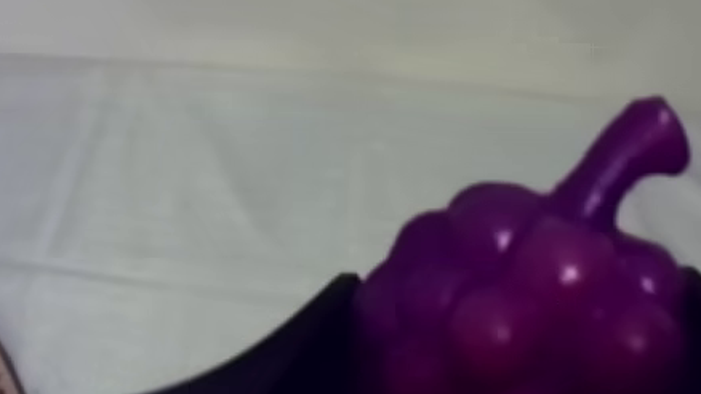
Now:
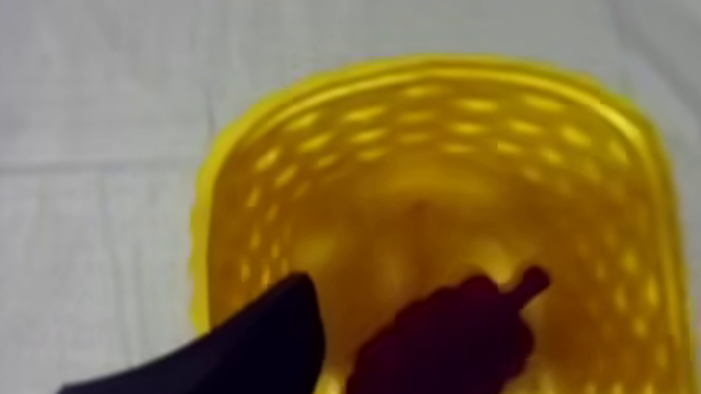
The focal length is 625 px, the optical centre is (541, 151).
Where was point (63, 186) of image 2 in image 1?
[194, 298]
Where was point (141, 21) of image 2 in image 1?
[272, 179]
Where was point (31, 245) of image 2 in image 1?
[158, 340]
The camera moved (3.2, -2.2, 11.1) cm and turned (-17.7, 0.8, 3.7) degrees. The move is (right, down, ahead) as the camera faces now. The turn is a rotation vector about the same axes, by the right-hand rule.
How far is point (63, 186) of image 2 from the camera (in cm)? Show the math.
Same point in image 1: (194, 298)
Lens distortion: too large to triangulate
Depth ≈ 28.6 cm
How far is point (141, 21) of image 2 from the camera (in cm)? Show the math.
Same point in image 1: (272, 179)
Lens distortion: too large to triangulate
Depth ≈ 32.4 cm
